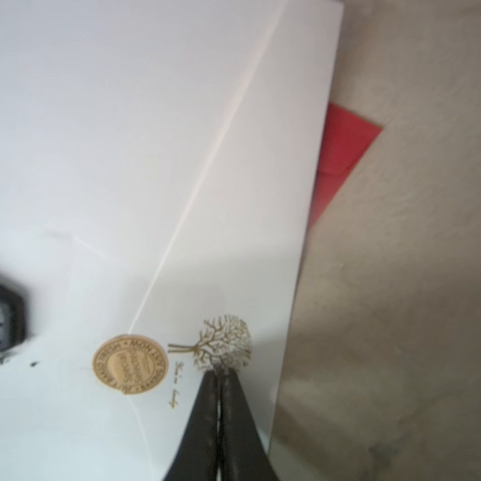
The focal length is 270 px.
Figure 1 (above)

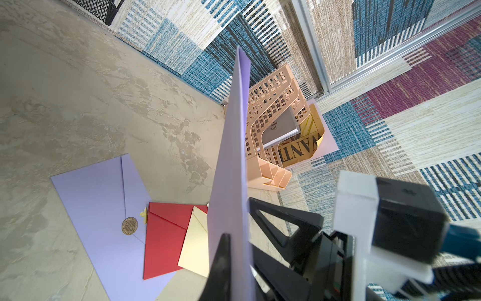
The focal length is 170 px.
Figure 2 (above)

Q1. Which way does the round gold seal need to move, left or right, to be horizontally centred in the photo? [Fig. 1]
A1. right

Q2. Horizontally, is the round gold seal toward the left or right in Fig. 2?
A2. left

